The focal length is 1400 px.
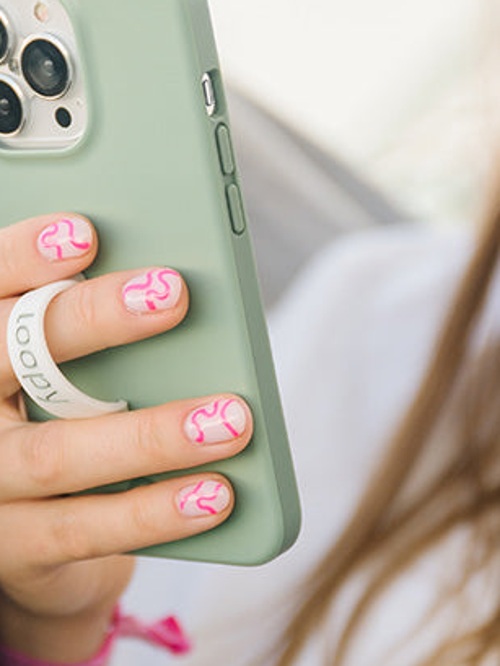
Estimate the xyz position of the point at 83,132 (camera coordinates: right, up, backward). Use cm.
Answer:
(-6, 8, -52)

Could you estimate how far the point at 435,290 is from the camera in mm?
1045

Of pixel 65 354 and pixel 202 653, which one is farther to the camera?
pixel 202 653

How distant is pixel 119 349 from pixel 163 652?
43cm

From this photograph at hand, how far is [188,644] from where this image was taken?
715 mm

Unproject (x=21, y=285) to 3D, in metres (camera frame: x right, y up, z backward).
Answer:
(-0.09, 0.02, -0.52)

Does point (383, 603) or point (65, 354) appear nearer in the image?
point (65, 354)

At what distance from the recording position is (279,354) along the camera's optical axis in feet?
3.34

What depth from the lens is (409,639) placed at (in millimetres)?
859

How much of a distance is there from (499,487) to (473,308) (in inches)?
4.9

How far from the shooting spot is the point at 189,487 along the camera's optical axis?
1.72ft

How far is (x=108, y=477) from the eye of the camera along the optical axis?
519 millimetres

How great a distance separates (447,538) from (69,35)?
19.4 inches

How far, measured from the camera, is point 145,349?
537 millimetres

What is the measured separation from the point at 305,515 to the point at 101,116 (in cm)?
49

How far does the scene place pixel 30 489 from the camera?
21.2 inches

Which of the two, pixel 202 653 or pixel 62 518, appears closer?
pixel 62 518

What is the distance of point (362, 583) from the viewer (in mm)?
897

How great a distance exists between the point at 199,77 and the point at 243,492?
0.51 feet

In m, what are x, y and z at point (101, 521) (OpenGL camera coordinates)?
(-0.06, -0.07, -0.53)

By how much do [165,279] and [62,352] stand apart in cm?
5
